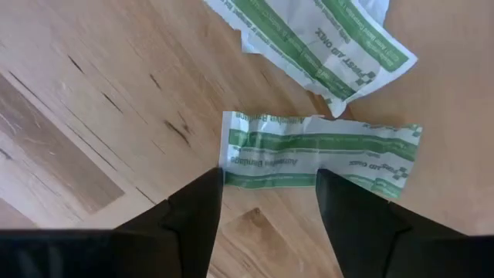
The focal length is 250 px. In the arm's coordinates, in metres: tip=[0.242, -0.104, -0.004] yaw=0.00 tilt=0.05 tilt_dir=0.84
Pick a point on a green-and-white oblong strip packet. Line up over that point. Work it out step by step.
Green-and-white oblong strip packet: pixel (320, 153)
Spot straight below the gripper: (271, 181)
Gap right in the image ≈ 0.021 m
Gap up in the image ≈ 0.013 m
Image right, in the arm's axes = (cos(yaw), sin(yaw)) = (cos(0.00), sin(0.00)) = (1.000, 0.000)
Image up, in the arm's axes = (-sin(yaw), cos(yaw)) = (0.000, 1.000)
Move = gap right * image right + gap up * image up = 0.021 * (1.000, 0.000) + 0.013 * (0.000, 1.000) = (0.021, 0.013) m
Goal = tip + move = (0.242, -0.104) + (0.021, 0.013) = (0.263, -0.091) m
Length of the move = sqrt(0.021^2 + 0.013^2) = 0.025 m
Lined up already (within 0.02 m)? 0.025 >= 0.02, so no
